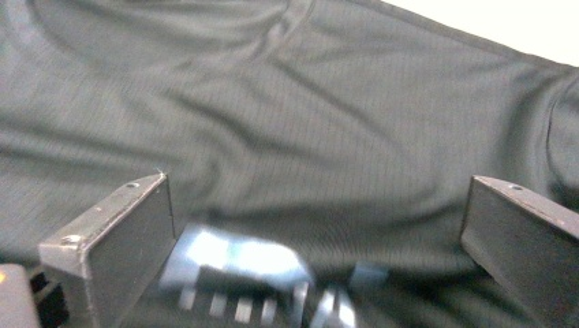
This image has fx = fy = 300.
point (172, 30) depth beyond point (508, 274) - 7.4 inches
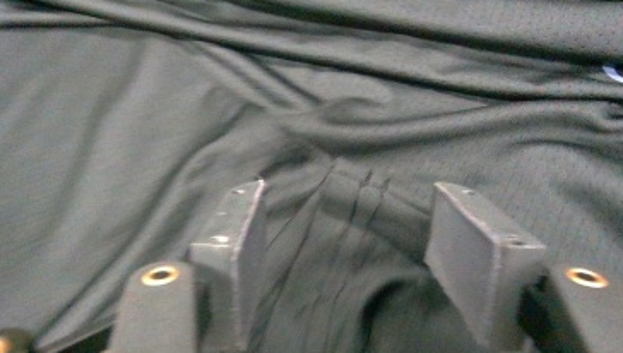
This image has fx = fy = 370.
point (298, 19) depth beyond point (611, 151) - 1.8 inches
